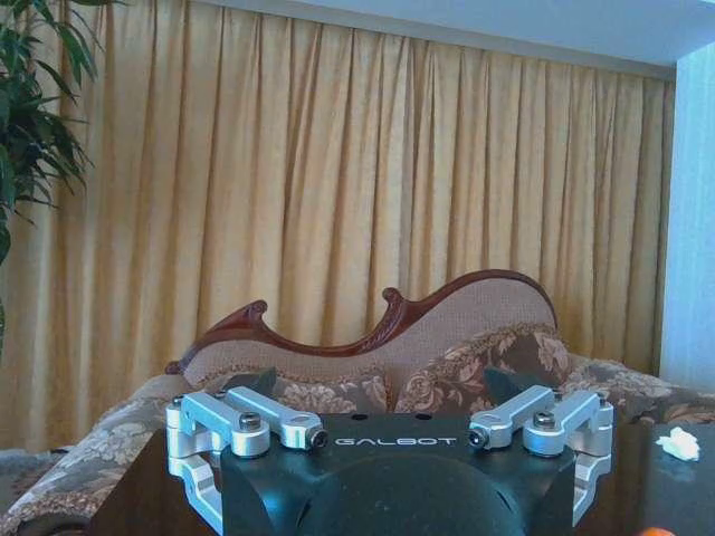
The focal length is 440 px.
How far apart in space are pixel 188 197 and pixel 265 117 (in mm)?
577

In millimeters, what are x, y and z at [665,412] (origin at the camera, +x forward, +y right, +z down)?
(1319, 925, 421)

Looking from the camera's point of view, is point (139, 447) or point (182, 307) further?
point (182, 307)

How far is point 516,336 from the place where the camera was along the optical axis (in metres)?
1.734

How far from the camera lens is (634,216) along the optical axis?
277.4cm

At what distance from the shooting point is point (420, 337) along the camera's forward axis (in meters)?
1.896

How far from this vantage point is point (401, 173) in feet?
7.978

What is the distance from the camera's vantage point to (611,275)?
277.4 cm

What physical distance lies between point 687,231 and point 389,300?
5.257 feet

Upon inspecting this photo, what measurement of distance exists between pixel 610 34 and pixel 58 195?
9.260ft

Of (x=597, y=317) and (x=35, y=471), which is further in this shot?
(x=597, y=317)

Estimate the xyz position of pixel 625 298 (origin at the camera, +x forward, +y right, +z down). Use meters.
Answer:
(2.765, 1.682, 0.160)

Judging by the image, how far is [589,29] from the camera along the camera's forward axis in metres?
2.134

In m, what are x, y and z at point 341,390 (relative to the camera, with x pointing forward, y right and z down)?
(1.635, -0.065, 0.434)

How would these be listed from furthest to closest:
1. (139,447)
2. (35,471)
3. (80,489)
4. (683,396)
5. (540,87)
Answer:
1. (540,87)
2. (35,471)
3. (683,396)
4. (139,447)
5. (80,489)

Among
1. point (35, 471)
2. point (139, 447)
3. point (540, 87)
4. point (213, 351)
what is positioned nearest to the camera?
point (139, 447)

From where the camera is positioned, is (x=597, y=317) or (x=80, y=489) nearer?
(x=80, y=489)

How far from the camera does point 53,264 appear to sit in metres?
2.115

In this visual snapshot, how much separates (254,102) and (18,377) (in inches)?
70.15

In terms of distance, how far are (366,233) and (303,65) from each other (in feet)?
3.157

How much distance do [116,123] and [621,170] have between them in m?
2.924

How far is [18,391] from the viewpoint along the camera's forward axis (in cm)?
209.3

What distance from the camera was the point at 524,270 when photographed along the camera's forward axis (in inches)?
102.27
